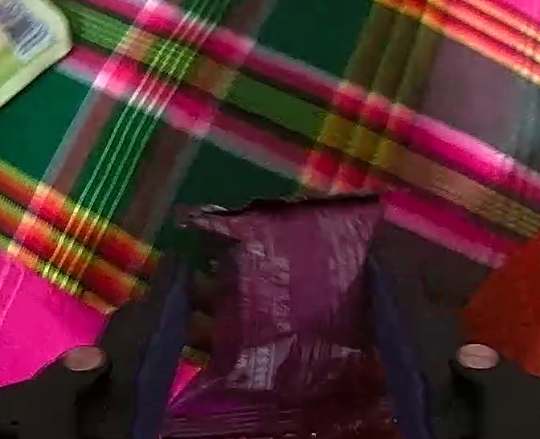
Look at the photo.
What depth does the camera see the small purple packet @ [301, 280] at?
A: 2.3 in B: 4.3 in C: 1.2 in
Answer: B
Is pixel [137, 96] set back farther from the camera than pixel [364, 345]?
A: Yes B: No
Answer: A
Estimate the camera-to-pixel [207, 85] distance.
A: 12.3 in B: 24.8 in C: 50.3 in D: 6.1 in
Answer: D
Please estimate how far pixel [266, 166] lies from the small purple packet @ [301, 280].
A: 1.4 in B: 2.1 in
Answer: B
